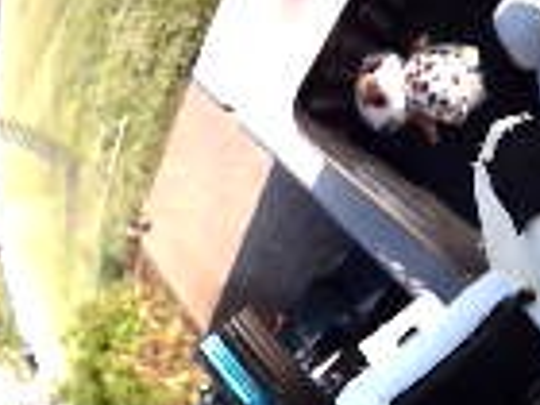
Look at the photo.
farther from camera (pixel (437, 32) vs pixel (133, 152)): pixel (133, 152)
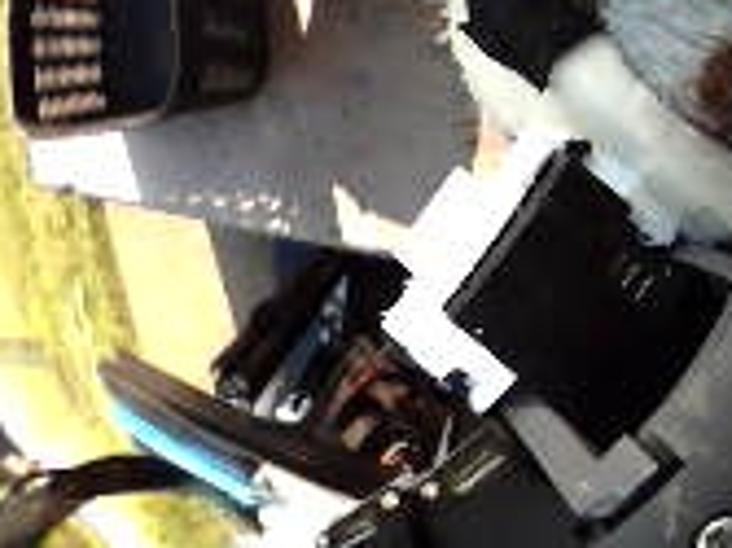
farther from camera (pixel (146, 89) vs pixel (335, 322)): pixel (335, 322)
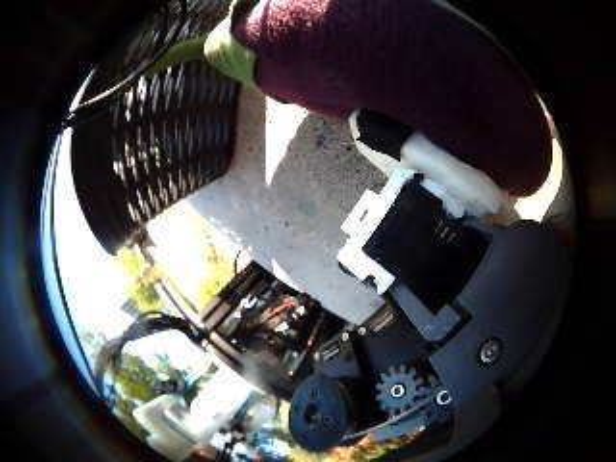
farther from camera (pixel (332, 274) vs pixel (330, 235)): pixel (332, 274)
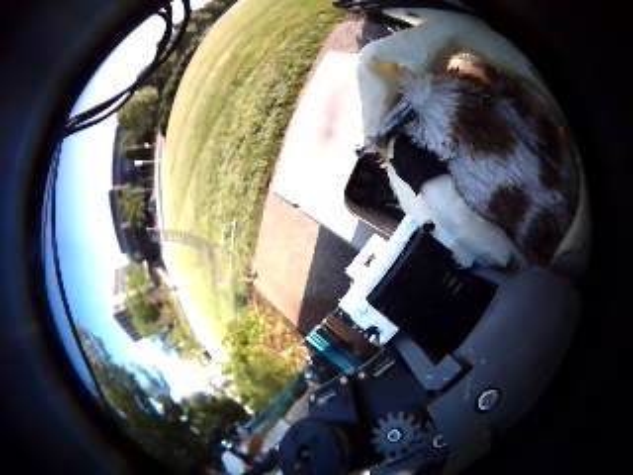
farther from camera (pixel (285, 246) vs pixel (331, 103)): pixel (285, 246)
